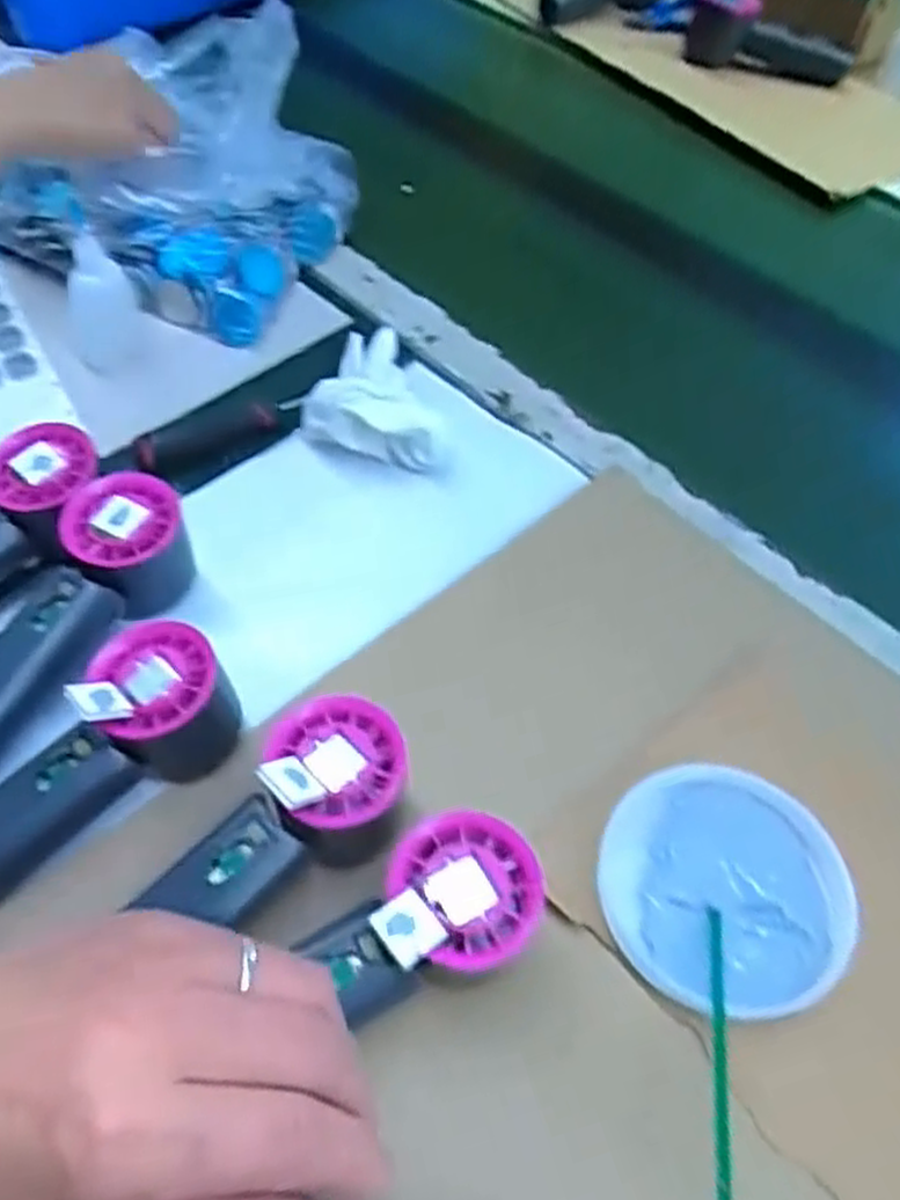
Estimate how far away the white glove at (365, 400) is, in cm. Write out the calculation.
Edge pixels: (300, 424), (443, 424)
Real size ≈ 8.5 cm
Size in the image = 443 - 300 = 143 px
Focal length ≈ 900 px
Distance from the camera = focal length * real size / size in the image = 900 * 8.5 / 143 = 53.5 cm
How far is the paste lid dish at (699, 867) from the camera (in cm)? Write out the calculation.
Edge pixels: (597, 893), (856, 893)
Real size ≈ 10.9 cm
Size in the image = 856 - 597 = 259 px
Distance from the camera = focal length * real size / size in the image = 900 * 10.9 / 259 = 37.9 cm
